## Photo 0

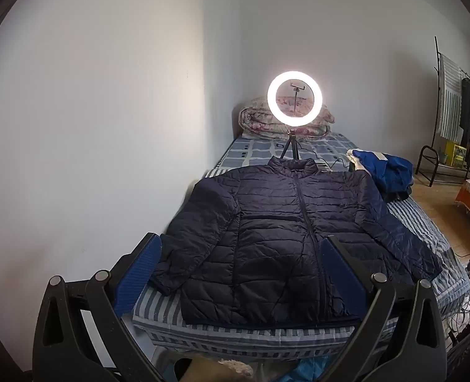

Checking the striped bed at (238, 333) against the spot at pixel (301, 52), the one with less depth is the striped bed at (238, 333).
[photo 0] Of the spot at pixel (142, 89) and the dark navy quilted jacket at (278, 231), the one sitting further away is the dark navy quilted jacket at (278, 231).
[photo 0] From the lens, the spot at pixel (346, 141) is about 1.38 m away.
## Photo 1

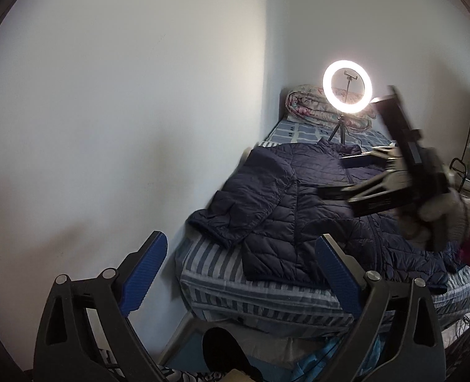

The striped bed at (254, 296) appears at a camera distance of 0.30 m.
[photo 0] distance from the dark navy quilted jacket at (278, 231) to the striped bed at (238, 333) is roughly 0.27 m
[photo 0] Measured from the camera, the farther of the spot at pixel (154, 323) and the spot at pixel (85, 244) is the spot at pixel (154, 323).
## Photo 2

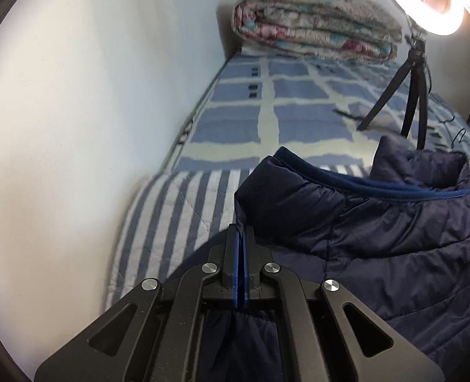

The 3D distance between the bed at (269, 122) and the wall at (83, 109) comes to 0.26 m.
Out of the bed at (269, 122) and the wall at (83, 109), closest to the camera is the wall.
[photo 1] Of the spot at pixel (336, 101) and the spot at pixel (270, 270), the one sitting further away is the spot at pixel (336, 101).
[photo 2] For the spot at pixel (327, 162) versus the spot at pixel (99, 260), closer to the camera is the spot at pixel (99, 260).
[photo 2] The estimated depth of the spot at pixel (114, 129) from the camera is 0.17 m.
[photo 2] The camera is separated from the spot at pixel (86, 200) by 0.14 m.
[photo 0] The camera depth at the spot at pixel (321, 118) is 1.22 m.
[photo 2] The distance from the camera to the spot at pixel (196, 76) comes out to 0.38 m.
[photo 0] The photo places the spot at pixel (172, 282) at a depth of 0.36 m.
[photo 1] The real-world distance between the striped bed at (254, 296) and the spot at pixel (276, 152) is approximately 0.56 m.
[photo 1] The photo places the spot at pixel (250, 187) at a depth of 0.50 m.
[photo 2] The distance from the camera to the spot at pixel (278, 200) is 0.13 m.
